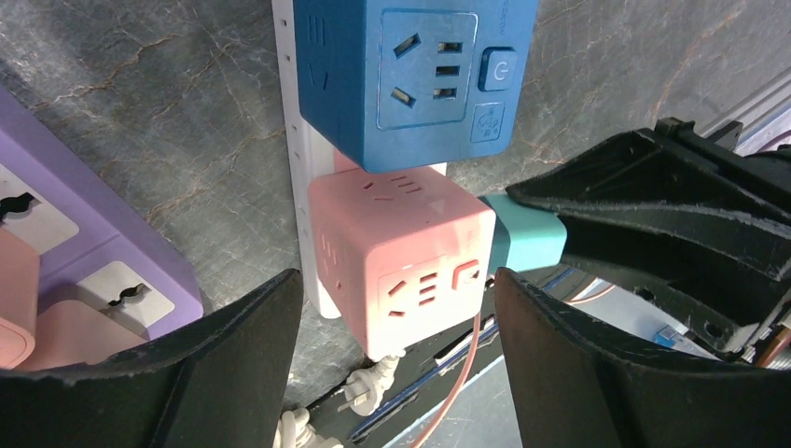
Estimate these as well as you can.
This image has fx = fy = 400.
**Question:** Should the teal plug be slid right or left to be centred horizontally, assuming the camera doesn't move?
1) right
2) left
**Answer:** 2) left

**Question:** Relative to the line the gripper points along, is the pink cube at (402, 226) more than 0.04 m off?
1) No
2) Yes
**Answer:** 1) No

